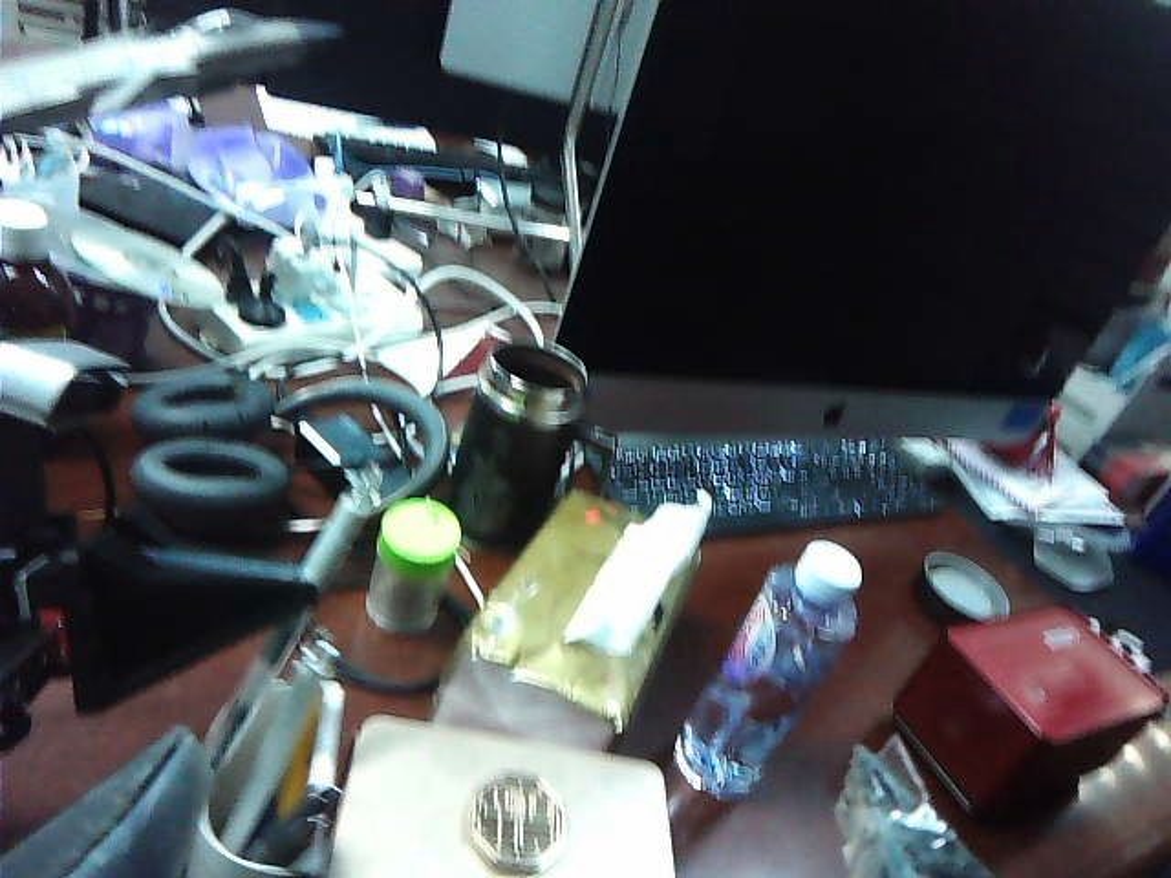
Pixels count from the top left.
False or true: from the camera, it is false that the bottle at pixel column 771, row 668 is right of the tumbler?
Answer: False.
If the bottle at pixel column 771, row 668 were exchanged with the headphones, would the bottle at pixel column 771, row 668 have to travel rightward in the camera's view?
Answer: No.
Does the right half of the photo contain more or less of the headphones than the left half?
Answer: Less.
